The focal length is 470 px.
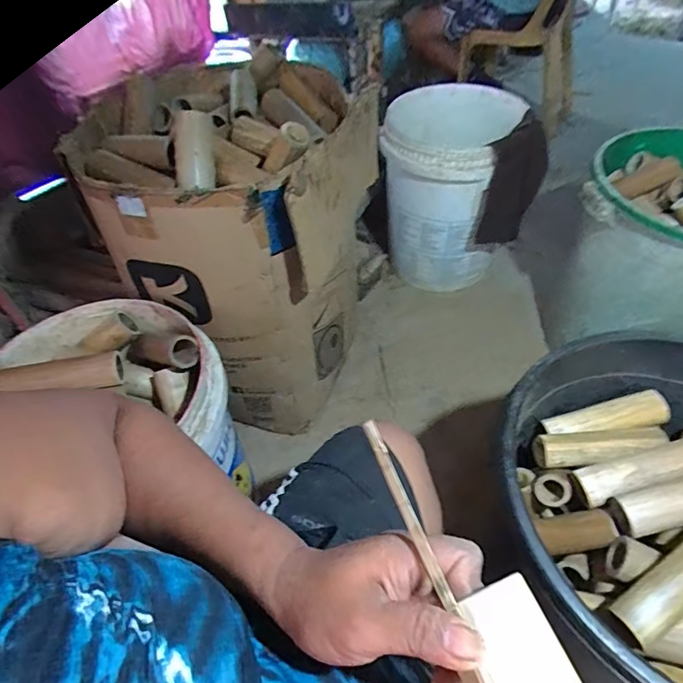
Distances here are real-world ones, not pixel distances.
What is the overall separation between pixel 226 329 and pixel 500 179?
0.84 meters

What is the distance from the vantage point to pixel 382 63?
6.492 feet

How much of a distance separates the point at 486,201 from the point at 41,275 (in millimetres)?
1283

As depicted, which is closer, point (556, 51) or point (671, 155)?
point (671, 155)

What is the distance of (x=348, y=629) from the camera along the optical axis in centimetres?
24.0

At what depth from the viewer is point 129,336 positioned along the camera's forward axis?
846mm

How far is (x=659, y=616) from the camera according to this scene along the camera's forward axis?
516 millimetres

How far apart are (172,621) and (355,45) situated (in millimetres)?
1886

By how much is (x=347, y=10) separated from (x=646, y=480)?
1692 mm

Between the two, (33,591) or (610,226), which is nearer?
(33,591)

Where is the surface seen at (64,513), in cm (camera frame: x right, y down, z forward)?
(-15.0, 9.3, 25.4)

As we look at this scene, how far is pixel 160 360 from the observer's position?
2.664 feet

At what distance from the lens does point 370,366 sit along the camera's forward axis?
1.37m

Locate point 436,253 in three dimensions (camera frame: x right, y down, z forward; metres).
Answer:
(0.284, -0.263, 1.403)

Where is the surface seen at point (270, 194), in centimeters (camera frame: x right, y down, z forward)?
(-10.8, -22.2, 71.0)

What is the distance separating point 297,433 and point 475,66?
205.4 centimetres

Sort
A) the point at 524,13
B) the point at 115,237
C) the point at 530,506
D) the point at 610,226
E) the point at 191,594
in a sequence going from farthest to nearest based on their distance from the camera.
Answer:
the point at 524,13 → the point at 610,226 → the point at 115,237 → the point at 530,506 → the point at 191,594

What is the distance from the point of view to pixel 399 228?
4.695 feet

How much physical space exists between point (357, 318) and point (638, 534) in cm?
92.0

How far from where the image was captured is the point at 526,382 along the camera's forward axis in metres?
0.66

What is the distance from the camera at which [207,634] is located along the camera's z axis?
0.25m

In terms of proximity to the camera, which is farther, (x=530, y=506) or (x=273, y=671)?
(x=530, y=506)

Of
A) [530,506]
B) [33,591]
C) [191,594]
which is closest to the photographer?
[33,591]
